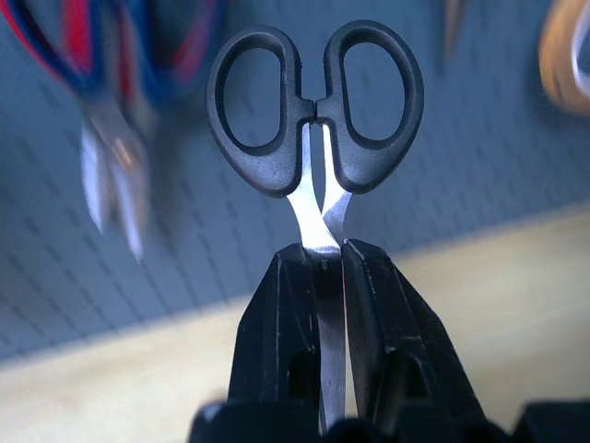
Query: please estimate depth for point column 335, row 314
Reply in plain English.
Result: In this image, the depth of point column 335, row 314 is roughly 9.6 centimetres.
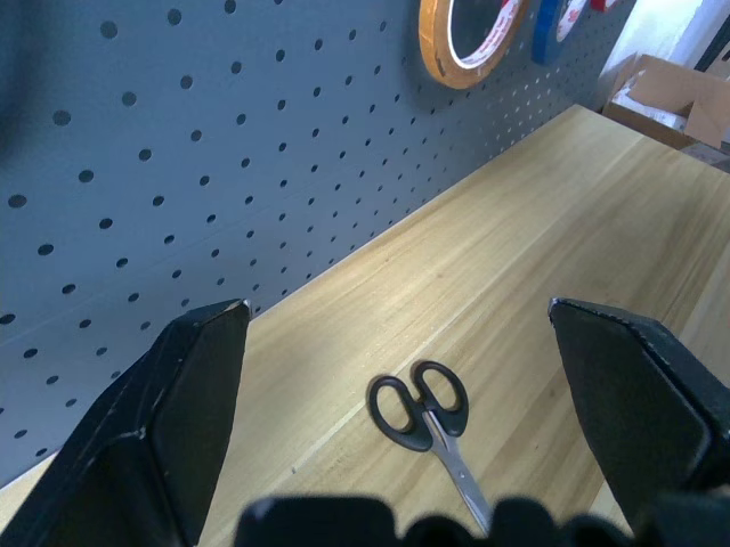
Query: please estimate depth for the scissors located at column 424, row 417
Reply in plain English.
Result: In this image, the depth of the scissors located at column 424, row 417 is roughly 28.3 centimetres.
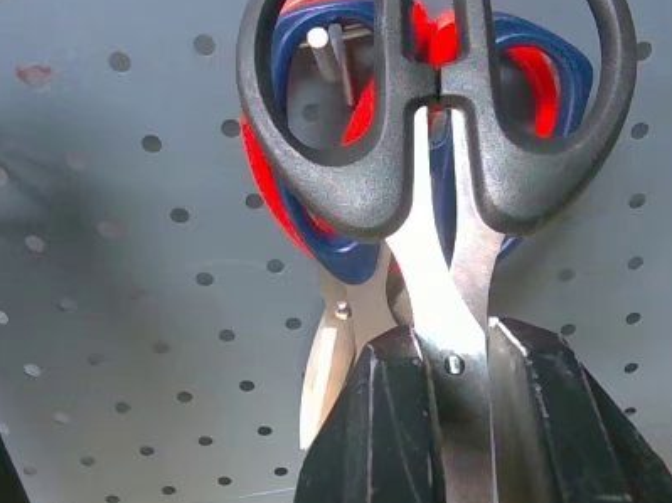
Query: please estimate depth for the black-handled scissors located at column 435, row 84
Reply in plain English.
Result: In this image, the depth of the black-handled scissors located at column 435, row 84 is roughly 10.5 centimetres.
